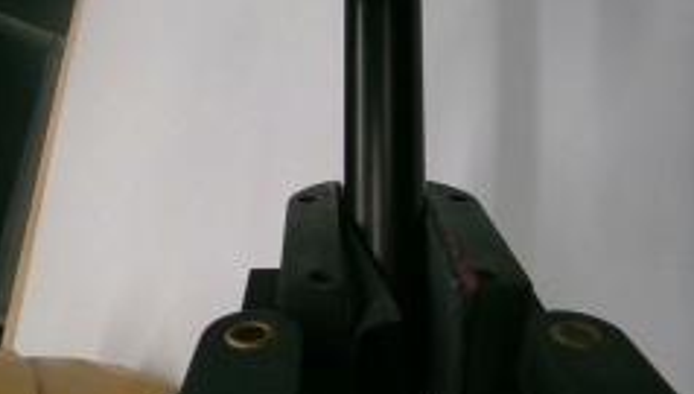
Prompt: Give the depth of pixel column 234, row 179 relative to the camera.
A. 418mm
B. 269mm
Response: B

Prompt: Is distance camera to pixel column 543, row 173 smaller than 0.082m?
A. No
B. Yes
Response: A

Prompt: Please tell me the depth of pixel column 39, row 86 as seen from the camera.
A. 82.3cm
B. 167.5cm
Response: B

